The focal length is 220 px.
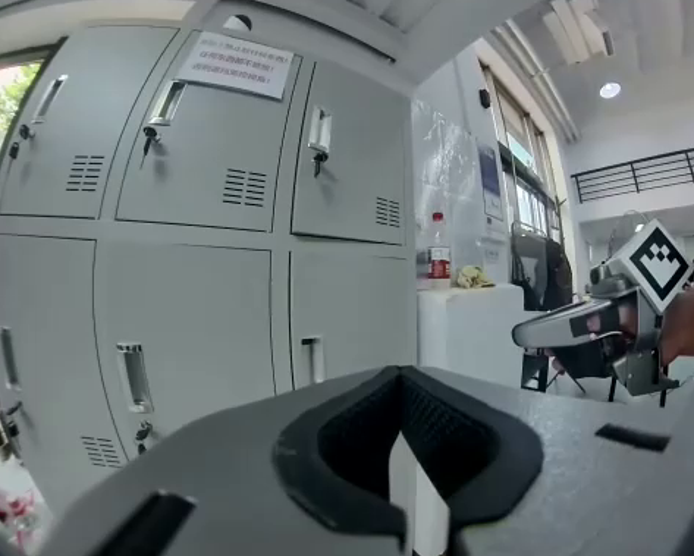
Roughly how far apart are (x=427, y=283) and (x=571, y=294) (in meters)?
1.72

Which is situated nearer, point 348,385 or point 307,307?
point 348,385

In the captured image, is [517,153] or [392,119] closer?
[392,119]

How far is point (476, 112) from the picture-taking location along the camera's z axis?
4.756 ft

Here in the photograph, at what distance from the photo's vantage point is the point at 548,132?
130.81 inches

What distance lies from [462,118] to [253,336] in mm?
1991

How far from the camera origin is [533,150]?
298.7 cm

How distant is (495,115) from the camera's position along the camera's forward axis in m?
2.21

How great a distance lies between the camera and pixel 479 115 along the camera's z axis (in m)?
1.47

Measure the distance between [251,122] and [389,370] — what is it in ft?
1.50

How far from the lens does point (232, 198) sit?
0.35m

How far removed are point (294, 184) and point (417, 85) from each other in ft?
4.78

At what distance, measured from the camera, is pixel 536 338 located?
16.6 cm

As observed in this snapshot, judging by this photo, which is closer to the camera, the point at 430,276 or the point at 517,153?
the point at 430,276

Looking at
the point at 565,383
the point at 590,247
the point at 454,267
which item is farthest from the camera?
the point at 590,247

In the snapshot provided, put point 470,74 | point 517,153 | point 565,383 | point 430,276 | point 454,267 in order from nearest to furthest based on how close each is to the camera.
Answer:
point 430,276 → point 454,267 → point 565,383 → point 470,74 → point 517,153

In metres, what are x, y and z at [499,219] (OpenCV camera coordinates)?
(1.228, -0.474, 1.485)

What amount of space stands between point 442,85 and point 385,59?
1.890 ft

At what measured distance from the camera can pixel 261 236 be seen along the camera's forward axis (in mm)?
371

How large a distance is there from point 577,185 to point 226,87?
23.536ft

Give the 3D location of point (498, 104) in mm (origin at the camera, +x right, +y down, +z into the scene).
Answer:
(2148, -2622, 2236)

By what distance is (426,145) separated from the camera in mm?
638

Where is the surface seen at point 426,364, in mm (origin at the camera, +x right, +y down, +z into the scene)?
(193, 224, 521)
